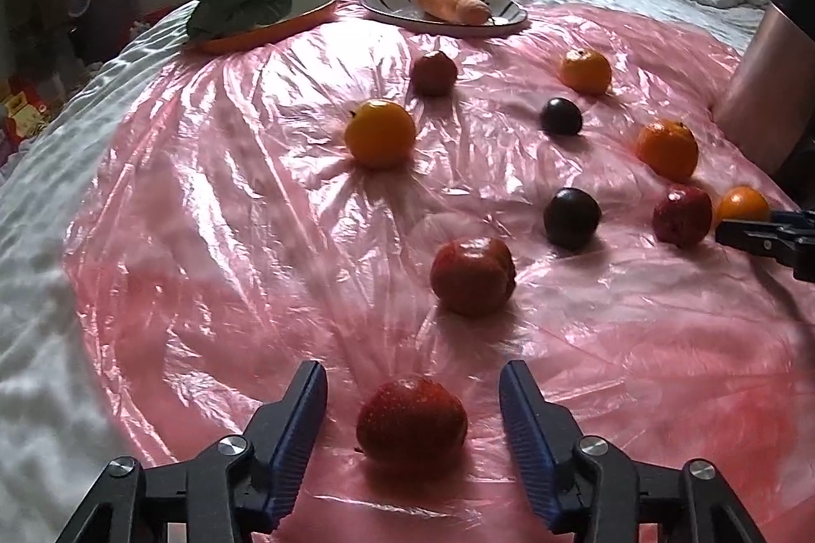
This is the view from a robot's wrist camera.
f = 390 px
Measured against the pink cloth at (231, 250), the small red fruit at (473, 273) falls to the right in the image.
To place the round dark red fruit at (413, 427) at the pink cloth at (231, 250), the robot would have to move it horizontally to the left in the image.
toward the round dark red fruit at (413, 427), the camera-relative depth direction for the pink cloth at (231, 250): closer
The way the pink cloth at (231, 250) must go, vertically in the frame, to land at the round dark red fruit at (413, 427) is down.
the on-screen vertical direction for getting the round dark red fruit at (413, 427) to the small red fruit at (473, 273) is up
